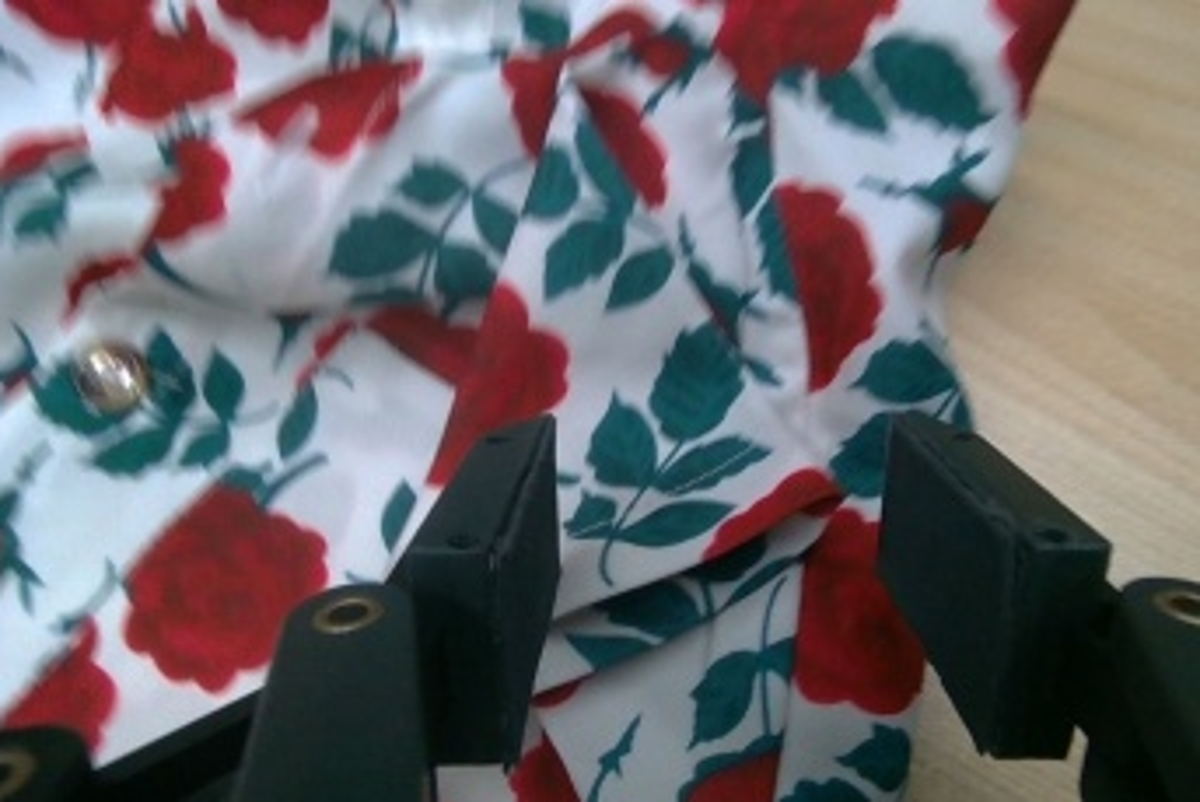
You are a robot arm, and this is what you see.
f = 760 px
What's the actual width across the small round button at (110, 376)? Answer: roughly 0.5in
